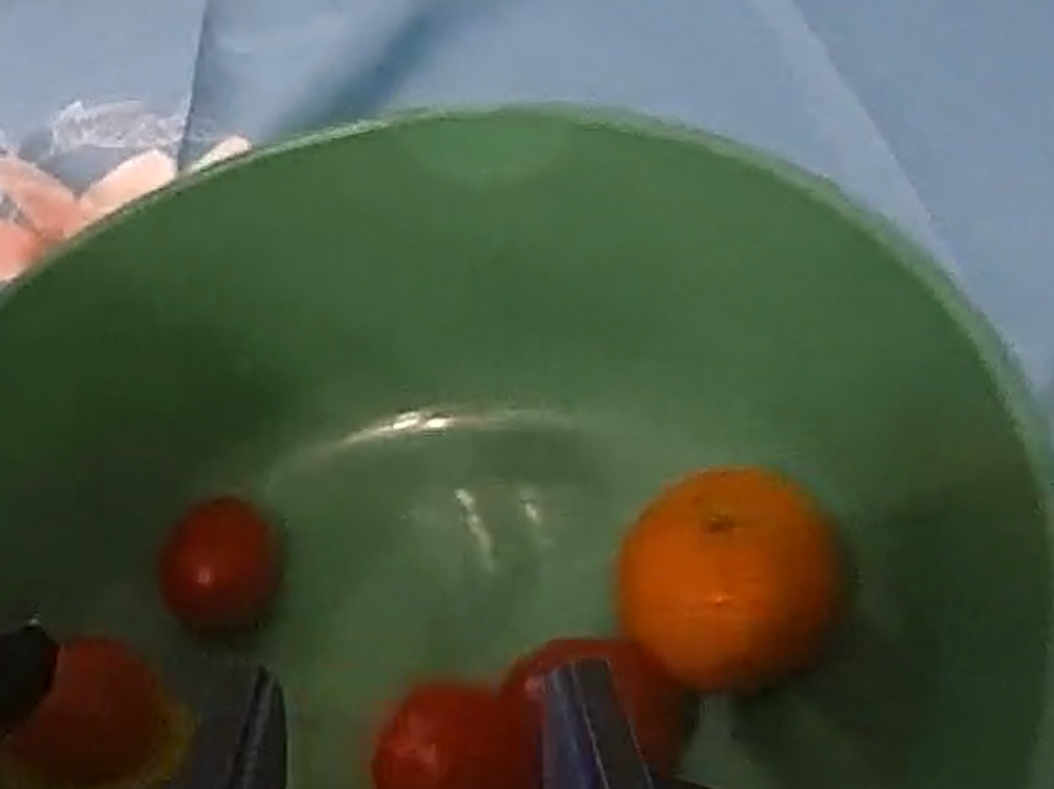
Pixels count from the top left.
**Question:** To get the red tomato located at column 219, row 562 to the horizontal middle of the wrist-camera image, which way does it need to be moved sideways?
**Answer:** right

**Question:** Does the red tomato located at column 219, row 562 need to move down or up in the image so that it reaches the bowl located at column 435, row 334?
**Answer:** up

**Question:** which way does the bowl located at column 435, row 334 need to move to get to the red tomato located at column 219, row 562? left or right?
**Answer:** left

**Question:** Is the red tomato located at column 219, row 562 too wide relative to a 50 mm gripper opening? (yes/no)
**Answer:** No.

